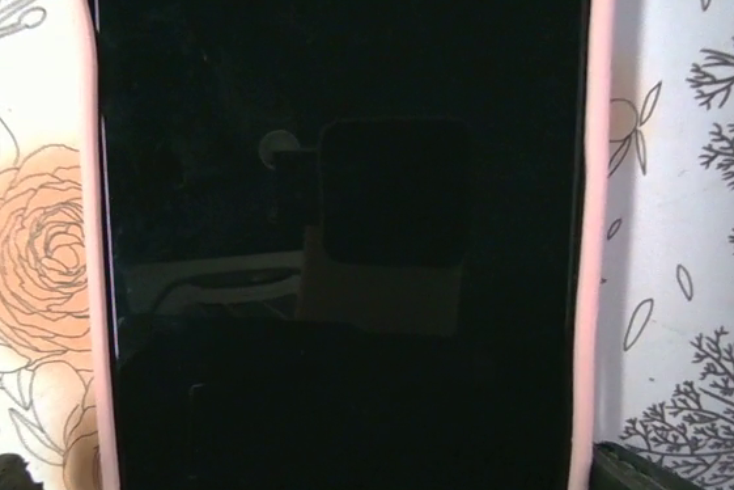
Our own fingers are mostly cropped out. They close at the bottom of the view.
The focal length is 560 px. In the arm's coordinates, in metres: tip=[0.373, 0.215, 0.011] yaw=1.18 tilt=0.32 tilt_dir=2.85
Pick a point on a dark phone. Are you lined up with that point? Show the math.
Dark phone: at (339, 100)
Spot straight below the gripper: (310, 476)
Error right in the image ~ 0.005 m
Error up in the image ~ 0.063 m
Image right, in the arm's axes = (cos(yaw), sin(yaw)) = (cos(1.18), sin(1.18)) = (0.381, 0.925)
Image up, in the arm's axes = (-sin(yaw), cos(yaw)) = (-0.925, 0.381)
Move = error right * image right + error up * image up = 0.005 * (0.381, 0.925) + 0.063 * (-0.925, 0.381) = (-0.056, 0.029) m
New position = tip + move = (0.373, 0.215) + (-0.056, 0.029) = (0.317, 0.244) m
Distance to move = sqrt((-0.056)**2 + 0.029**2) = 0.063 m
Lined up (within 0.02 m)? 0.063 >= 0.02, so no
